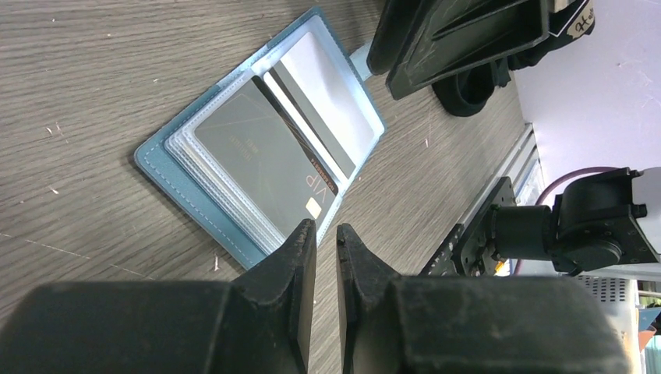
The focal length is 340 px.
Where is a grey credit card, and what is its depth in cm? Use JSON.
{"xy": [249, 135], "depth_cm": 16.4}
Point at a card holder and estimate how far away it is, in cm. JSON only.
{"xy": [256, 159], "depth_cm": 16.5}
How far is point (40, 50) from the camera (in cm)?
12.2
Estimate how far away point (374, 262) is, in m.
0.095
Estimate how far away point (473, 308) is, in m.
0.032
